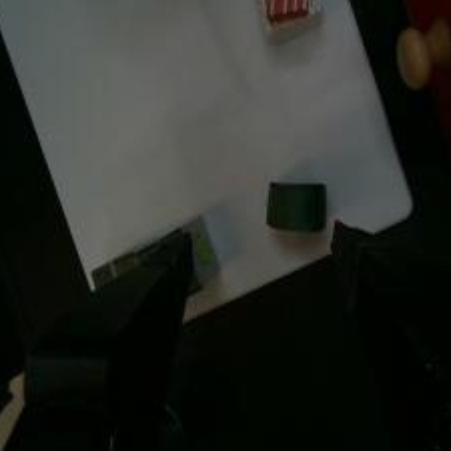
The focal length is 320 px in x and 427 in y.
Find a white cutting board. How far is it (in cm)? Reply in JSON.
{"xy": [159, 97], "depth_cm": 24.7}
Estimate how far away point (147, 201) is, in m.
0.258
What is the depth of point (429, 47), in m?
0.148
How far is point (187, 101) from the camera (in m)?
0.241
